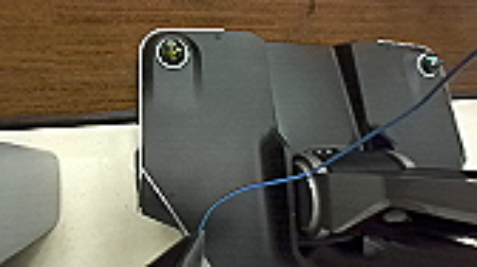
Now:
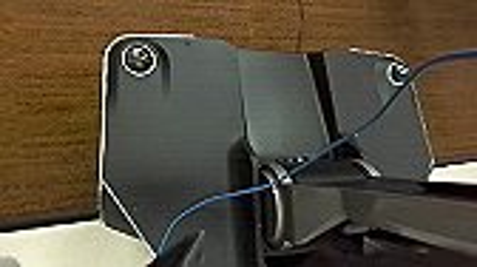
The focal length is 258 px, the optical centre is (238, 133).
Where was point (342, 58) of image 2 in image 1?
[370, 49]
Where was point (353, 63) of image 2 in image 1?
[382, 55]
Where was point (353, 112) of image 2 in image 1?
[382, 103]
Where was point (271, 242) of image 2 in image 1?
[305, 231]
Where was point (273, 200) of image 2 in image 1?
[309, 189]
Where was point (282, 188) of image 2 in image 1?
[319, 177]
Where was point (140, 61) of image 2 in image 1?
[173, 55]
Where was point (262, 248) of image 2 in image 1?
[296, 237]
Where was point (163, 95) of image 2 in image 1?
[196, 87]
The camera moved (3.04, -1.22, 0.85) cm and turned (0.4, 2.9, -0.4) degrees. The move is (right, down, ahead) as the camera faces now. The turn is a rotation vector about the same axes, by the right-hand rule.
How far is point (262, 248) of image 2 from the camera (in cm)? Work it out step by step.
Same point in image 1: (296, 237)
Lens distortion: small
Corrected for the turn = (296, 237) rotated by (-0.4, -2.9, 0.4) degrees = (282, 238)
Disparity in x = 282 − 262 = 20 px
Pixels from centre = 282 − 238 = 44 px
Depth = (focal length × move right − pixels from centre × move ahead) ÷ disparity = (258 × 3.04 − 44 × 0.85) ÷ 20 = (784.32 − 37.4) ÷ 20 = 746.92 ÷ 20 = 37.3 cm
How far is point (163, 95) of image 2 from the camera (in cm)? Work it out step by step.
Same point in image 1: (196, 87)
Lens distortion: small
Corrected for the turn = (196, 87) rotated by (-0.4, -2.9, 0.4) degrees = (183, 88)
Disparity in x = 183 − 163 = 20 px
Pixels from centre = 183 − 238 = -55 px
Depth = (focal length × move right − pixels from centre × move ahead) ÷ disparity = (258 × 3.04 − (-55) × 0.85) ÷ 20 = (784.32 − (-46.75)) ÷ 20 = 831.07 ÷ 20 = 41.6 cm
